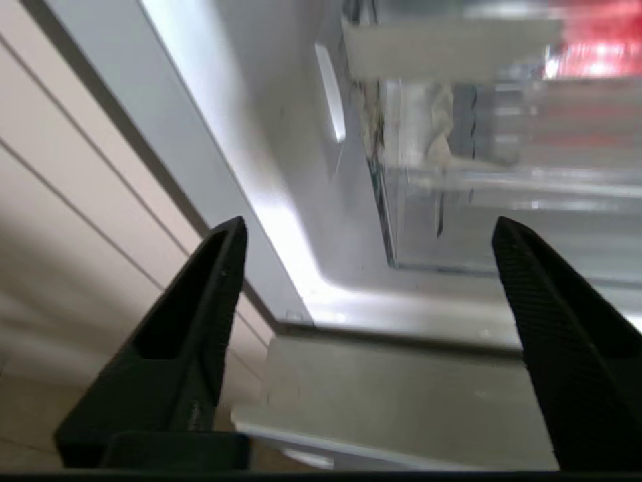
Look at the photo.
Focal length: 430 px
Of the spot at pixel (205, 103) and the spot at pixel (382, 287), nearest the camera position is the spot at pixel (205, 103).
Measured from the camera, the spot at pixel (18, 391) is 1.119 m away.
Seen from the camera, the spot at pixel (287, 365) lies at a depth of 0.272 m.
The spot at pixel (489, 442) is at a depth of 0.229 m.
